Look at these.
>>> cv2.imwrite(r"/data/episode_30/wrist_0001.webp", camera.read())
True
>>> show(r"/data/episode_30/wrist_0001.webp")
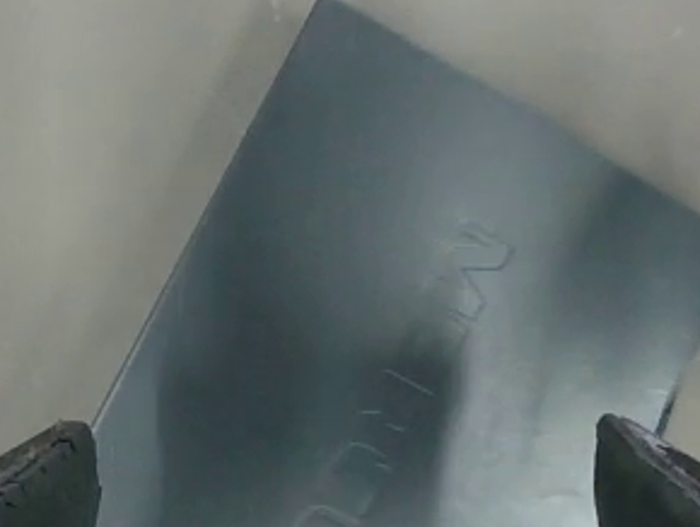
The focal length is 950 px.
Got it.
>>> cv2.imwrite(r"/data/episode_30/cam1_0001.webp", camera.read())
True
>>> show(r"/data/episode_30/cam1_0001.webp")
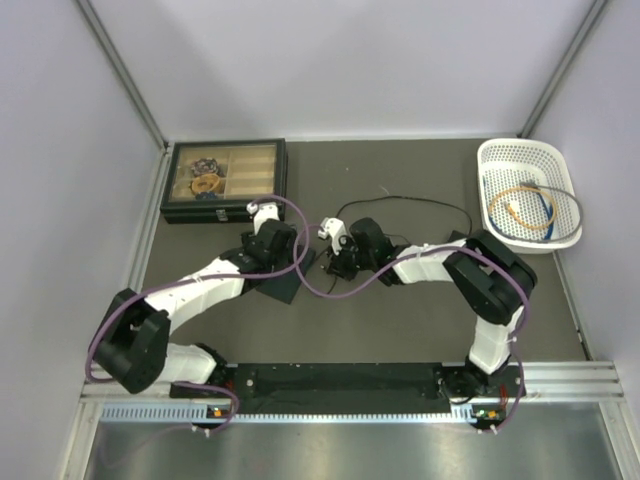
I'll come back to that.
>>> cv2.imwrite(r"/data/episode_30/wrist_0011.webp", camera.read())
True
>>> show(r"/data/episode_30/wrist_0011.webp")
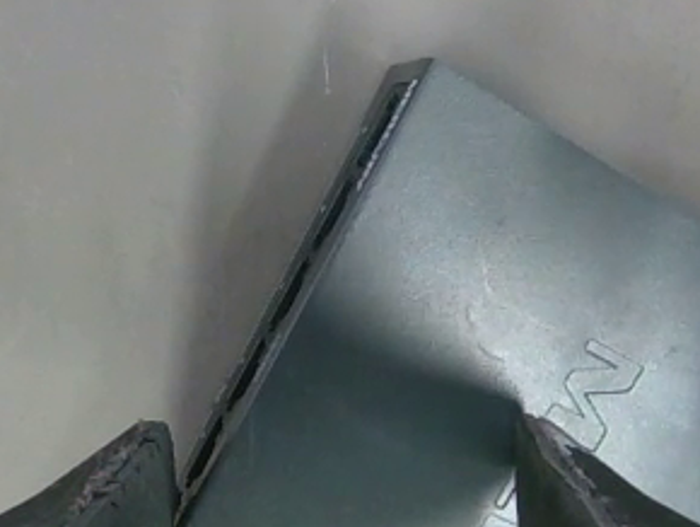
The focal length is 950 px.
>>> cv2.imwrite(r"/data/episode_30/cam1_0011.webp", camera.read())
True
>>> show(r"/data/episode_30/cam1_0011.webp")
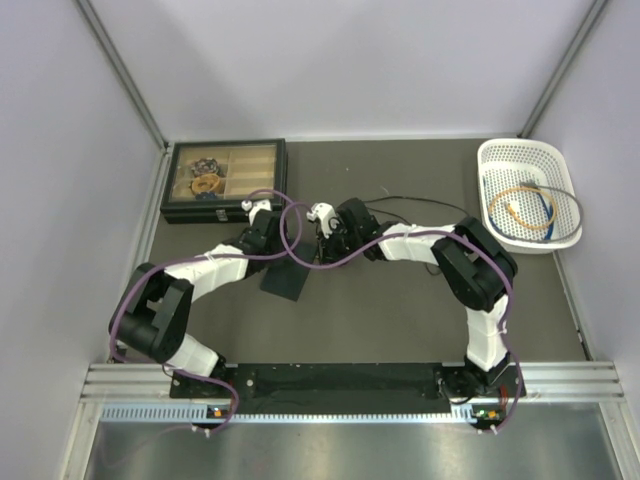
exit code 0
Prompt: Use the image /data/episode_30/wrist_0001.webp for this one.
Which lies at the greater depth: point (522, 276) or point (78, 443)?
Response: point (522, 276)

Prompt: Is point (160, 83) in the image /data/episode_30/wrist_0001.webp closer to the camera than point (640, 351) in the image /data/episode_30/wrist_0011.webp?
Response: no

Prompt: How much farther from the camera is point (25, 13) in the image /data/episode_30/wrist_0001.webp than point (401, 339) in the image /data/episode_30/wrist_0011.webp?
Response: 5.6 cm

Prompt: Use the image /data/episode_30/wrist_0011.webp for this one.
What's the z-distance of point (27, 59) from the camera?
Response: 14.7 cm

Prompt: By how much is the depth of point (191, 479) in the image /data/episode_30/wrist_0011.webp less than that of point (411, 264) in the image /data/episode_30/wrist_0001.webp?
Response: 3.2 cm

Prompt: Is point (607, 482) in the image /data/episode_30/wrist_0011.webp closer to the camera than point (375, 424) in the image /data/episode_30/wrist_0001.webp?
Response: yes

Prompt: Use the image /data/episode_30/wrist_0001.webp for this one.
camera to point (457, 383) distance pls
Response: 18.3 cm

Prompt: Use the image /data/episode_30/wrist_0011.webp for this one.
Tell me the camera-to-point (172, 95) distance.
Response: 15.2 cm

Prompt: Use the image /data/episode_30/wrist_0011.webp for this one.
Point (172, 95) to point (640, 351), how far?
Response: 8.5 cm

